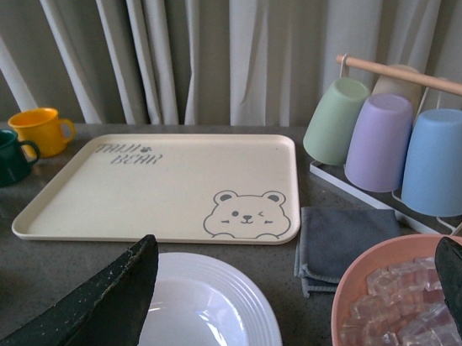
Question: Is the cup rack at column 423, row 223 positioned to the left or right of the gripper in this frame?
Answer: Right.

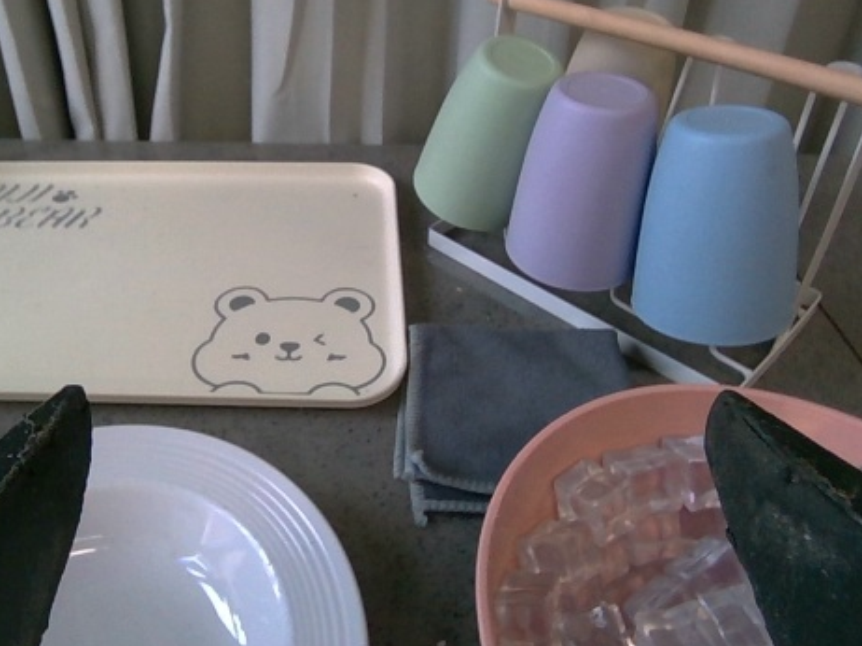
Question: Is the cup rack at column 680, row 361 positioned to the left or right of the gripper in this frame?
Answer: Right.

